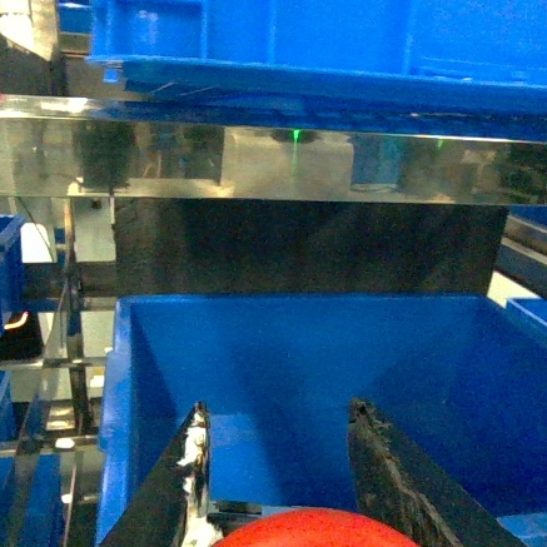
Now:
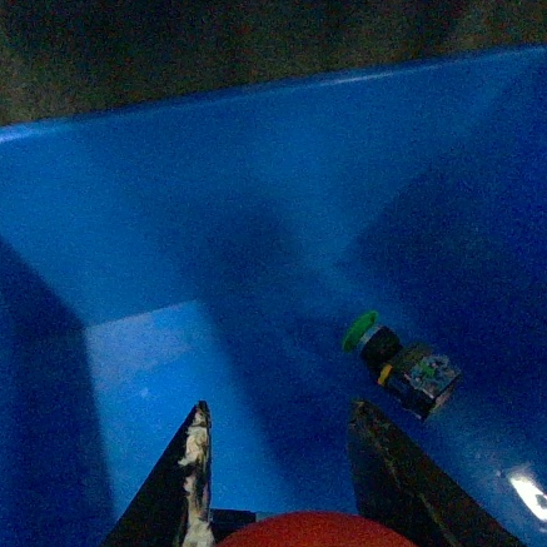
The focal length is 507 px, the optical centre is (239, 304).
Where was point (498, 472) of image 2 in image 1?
hidden
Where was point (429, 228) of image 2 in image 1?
[408, 395]
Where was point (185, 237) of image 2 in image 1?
[251, 371]
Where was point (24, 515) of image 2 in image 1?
hidden
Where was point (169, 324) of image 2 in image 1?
[229, 425]
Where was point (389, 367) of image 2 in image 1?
hidden
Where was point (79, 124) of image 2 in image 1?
[211, 300]
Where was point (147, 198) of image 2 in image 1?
[235, 344]
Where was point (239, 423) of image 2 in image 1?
[266, 489]
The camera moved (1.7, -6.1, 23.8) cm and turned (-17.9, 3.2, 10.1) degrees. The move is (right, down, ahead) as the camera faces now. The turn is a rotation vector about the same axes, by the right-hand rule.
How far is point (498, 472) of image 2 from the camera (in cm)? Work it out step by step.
Same point in image 1: hidden, so can't triangulate
Depth by eye: about 31.1 cm
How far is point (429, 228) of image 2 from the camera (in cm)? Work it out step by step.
Same point in image 1: (408, 395)
Lens distortion: small
Without the rotation = (408, 395) rotated by (17.9, -3.2, -10.1) degrees = (376, 208)
Shift in x = 376 - 429 = -53 px
Pixels from centre = 376 - 239 = 137 px
Depth = (focal length * move right - pixels from centre * move ahead) / shift = (507 * 1.7 - 137 * 23.8) / (-53) = (861.9 - 3260.6) / (-53) = -2398.7 / (-53) = 45.3 cm
